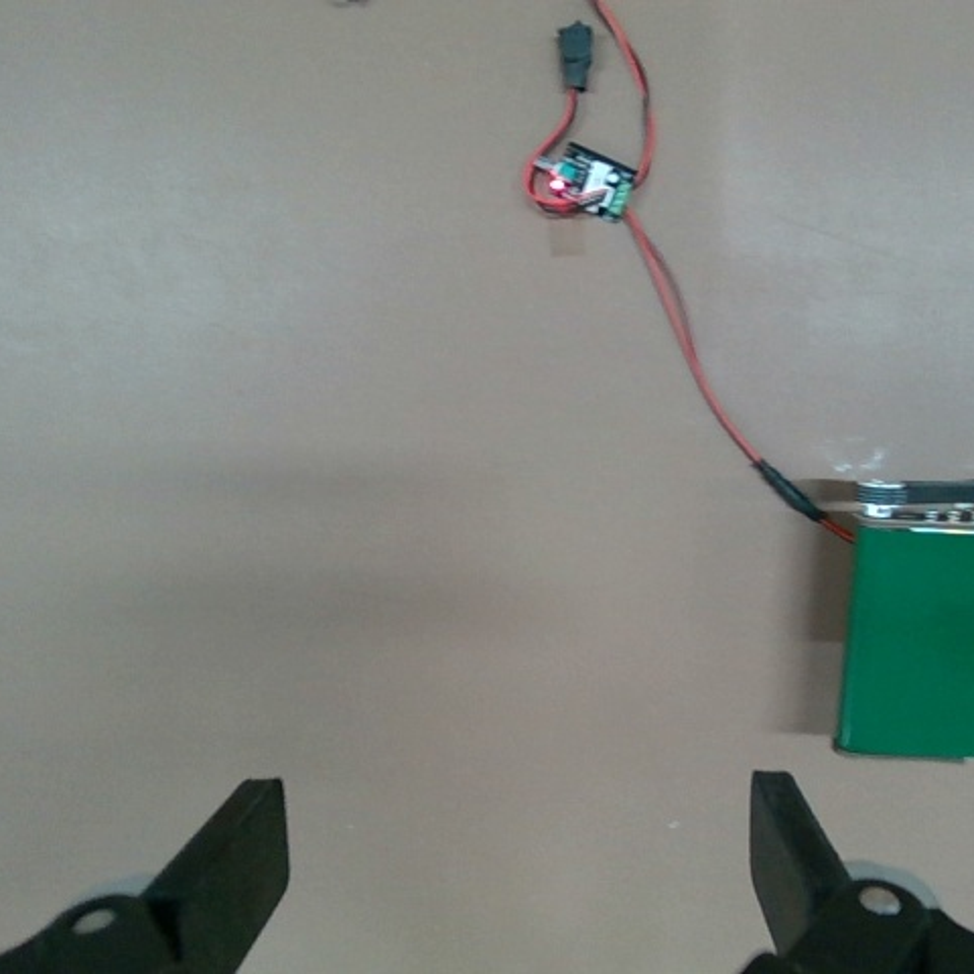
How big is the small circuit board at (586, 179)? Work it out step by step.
True size ≈ 6.0 cm
Endpoints: (544, 160), (627, 198)
Size in the image = √((627 - 544)² + (198 - 160)²) = 91 px
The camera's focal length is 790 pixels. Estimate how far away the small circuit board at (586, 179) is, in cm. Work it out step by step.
Depth = focal length · true size / size in the image = 790 · 6.0 / 91 = 52.1 cm
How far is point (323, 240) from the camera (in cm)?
52.9
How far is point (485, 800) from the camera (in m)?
0.599
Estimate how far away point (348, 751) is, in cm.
59.7
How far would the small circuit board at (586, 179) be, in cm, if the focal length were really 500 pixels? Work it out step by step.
Depth = focal length · true size / size in the image = 500 · 6.0 / 91 = 33.0 cm
